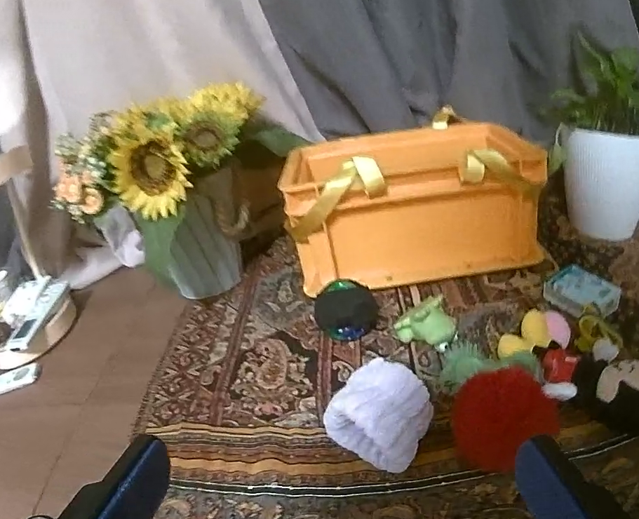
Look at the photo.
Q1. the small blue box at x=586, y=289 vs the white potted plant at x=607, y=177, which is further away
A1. white potted plant

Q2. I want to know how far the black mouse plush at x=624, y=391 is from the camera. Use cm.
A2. 23.2

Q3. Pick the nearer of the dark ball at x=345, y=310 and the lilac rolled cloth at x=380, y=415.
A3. lilac rolled cloth

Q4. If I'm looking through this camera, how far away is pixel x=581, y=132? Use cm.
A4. 45.5

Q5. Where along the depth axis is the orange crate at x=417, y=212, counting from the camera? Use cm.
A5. 45.2

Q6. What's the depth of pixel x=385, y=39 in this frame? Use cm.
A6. 54.9

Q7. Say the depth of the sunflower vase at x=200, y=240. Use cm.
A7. 52.0

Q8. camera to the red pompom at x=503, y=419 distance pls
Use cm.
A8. 24.9

